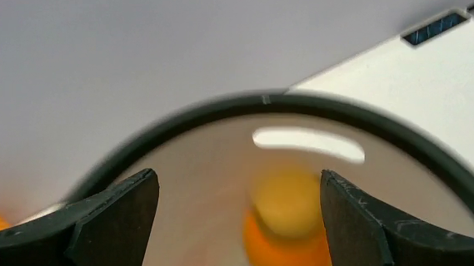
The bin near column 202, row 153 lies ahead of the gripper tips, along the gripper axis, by 3 centimeters.
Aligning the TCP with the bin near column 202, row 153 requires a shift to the left.
